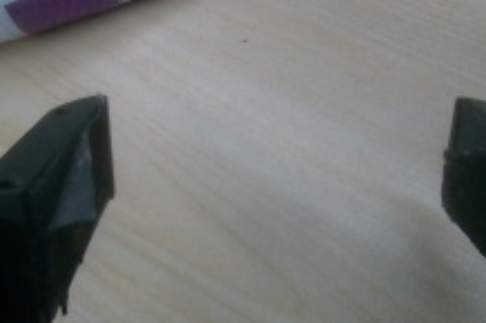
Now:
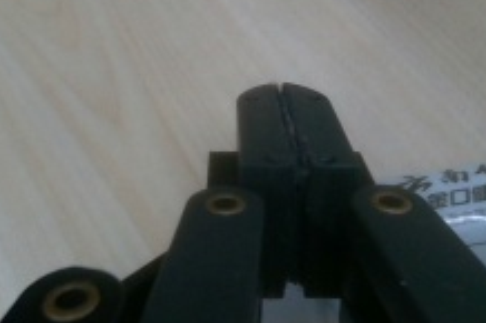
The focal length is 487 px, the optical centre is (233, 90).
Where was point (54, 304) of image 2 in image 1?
on the gripper
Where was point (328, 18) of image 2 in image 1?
out of view
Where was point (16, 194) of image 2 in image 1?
out of view
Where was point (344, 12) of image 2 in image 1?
out of view
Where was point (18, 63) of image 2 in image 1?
out of view
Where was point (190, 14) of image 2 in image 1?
out of view
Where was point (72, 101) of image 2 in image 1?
out of view
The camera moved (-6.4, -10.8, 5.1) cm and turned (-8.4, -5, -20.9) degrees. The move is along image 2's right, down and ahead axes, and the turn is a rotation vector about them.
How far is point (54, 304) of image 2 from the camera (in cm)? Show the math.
Same point in image 1: it moves with the camera, so can't triangulate
Estimated depth ≈ 5.5 cm
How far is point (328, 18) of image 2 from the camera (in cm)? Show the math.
Same point in image 1: out of view, so can't triangulate
Estimated depth ≈ 15.2 cm
